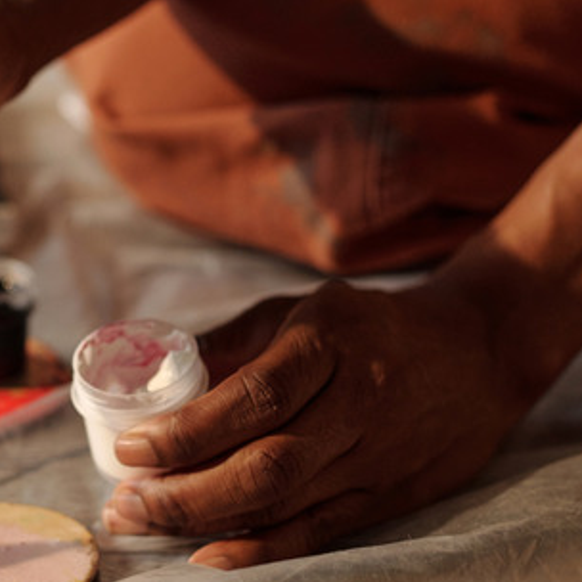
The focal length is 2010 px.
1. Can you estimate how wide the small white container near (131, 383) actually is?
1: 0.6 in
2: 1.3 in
2
